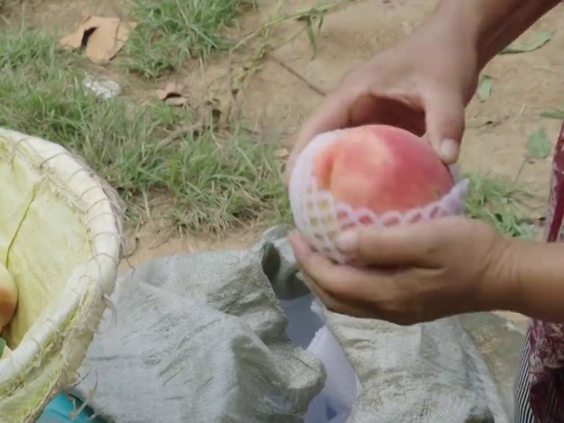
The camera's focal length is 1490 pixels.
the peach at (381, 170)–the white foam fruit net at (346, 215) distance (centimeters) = 3
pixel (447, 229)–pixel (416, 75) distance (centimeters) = 14
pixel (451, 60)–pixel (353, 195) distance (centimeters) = 12
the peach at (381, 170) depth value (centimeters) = 80
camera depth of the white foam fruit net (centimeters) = 80
